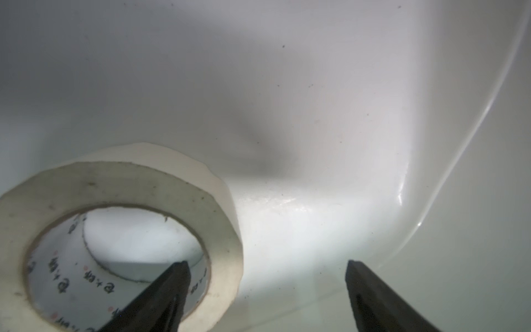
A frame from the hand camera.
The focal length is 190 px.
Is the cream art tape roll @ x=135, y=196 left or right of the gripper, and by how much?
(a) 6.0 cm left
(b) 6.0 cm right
a
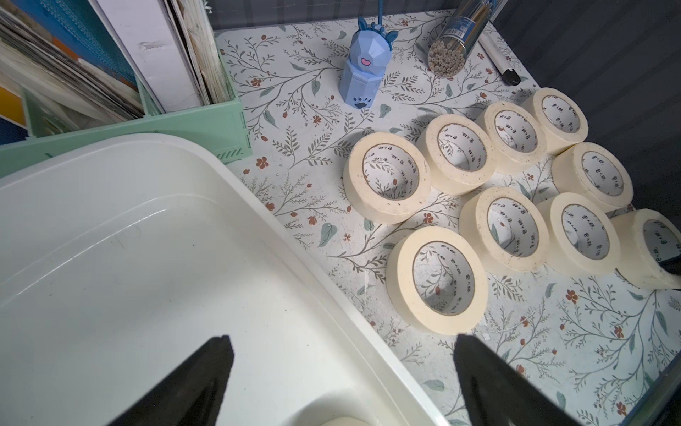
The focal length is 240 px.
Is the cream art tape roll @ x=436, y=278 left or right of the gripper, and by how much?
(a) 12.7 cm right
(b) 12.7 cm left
a
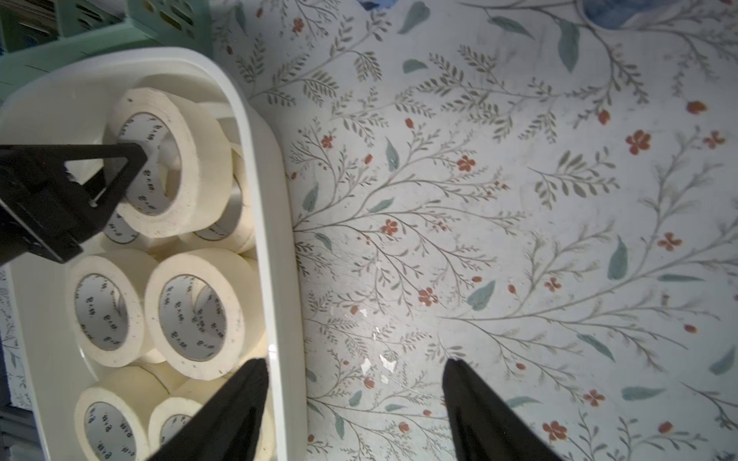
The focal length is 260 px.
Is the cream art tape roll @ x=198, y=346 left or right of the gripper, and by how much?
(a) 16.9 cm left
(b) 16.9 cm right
a
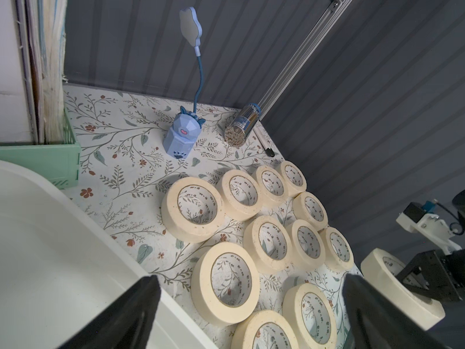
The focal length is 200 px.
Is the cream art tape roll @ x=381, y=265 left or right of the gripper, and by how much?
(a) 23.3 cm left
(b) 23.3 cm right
b
